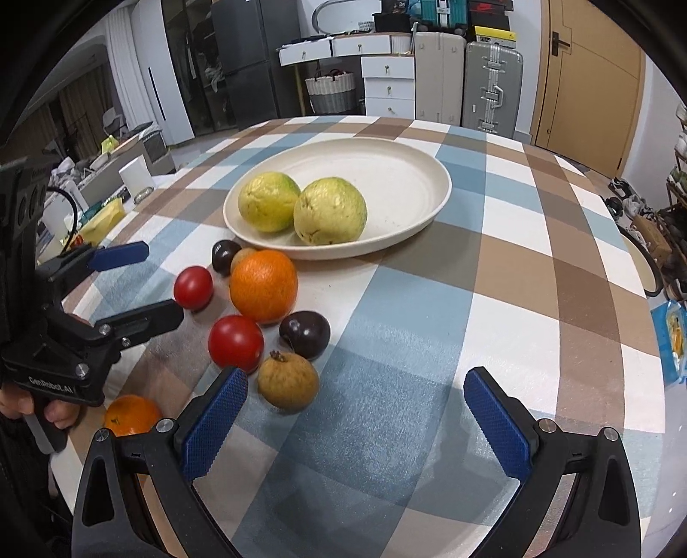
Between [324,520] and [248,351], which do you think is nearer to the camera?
[324,520]

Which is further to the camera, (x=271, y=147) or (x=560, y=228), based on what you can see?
(x=271, y=147)

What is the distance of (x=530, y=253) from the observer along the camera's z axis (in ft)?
0.613

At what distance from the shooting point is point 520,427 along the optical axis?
6.4 centimetres

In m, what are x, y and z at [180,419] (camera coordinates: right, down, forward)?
(-0.058, 0.040, 0.065)

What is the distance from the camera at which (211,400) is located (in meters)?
0.078

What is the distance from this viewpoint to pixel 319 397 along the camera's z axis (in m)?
0.135

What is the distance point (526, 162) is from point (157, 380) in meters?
0.509

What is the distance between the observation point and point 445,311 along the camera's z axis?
161mm

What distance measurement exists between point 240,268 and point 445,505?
0.169 metres

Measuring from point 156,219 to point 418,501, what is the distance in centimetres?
42.9

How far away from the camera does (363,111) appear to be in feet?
5.519

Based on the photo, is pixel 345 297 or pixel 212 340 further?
pixel 345 297

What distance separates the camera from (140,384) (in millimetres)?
141

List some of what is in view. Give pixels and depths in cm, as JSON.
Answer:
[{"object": "longan", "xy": [288, 380], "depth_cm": 11.5}]

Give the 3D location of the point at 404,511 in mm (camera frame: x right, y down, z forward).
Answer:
(23, 103, 93)

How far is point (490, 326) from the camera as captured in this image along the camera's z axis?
151mm

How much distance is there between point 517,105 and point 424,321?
1.800 metres
